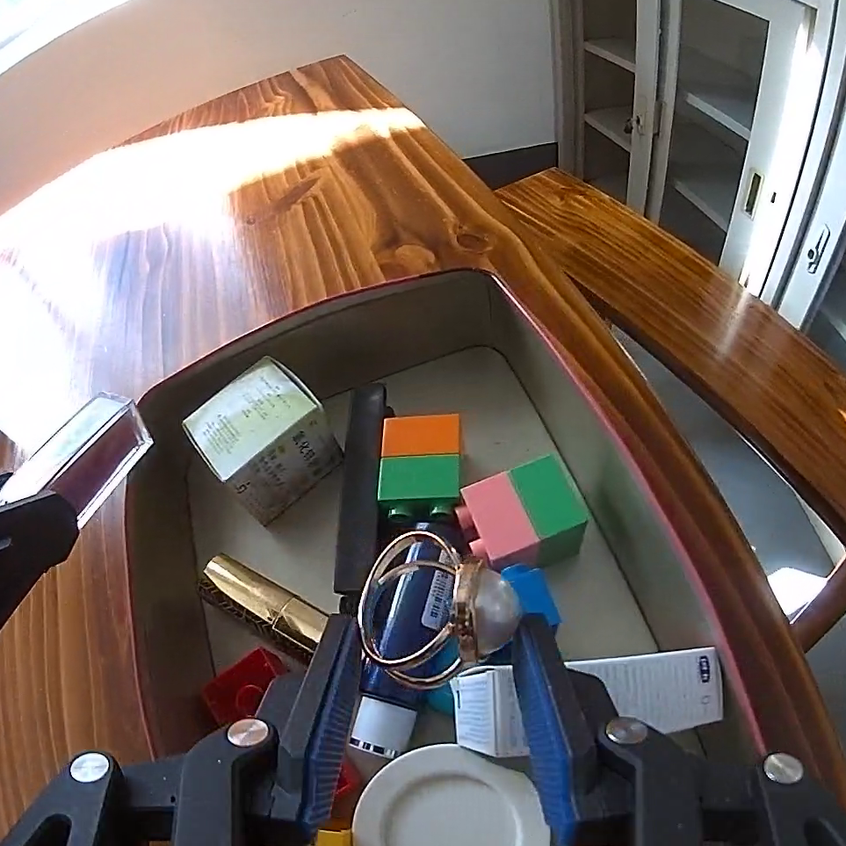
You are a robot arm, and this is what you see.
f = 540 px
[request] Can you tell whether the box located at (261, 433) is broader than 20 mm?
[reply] yes
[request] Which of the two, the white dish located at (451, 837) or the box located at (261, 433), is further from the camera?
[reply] the box
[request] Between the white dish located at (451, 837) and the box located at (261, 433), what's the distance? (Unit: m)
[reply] approx. 0.164 m
